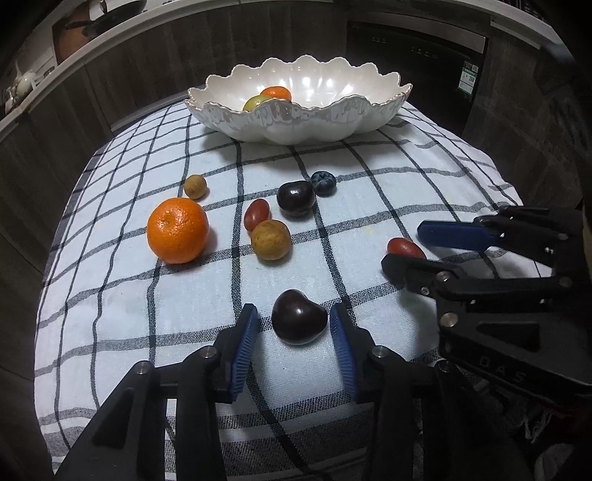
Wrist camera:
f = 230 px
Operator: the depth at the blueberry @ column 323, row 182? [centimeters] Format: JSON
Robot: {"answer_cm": 17.4}
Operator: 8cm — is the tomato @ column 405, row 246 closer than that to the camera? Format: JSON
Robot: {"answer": false}
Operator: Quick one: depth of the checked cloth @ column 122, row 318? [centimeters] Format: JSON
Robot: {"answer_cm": 12.7}
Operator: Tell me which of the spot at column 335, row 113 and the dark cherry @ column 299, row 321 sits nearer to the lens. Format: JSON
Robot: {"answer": "dark cherry @ column 299, row 321"}
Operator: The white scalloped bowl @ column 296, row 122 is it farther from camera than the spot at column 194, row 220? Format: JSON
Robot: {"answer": true}
